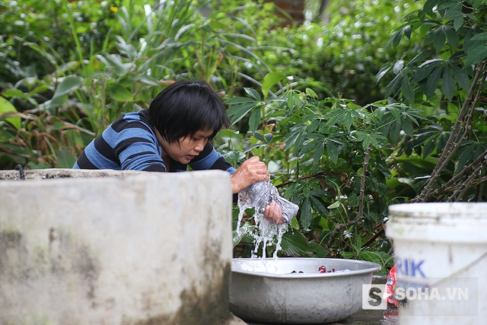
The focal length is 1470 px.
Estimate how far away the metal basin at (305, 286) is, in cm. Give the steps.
Edge pixels: (231, 269), (380, 269)
Actual size ≈ 37.4 cm
Size in the image = 380 − 231 = 149 px
Depth = focal length × actual size / size in the image = 1470 × 37.4 / 149 = 369.0 cm
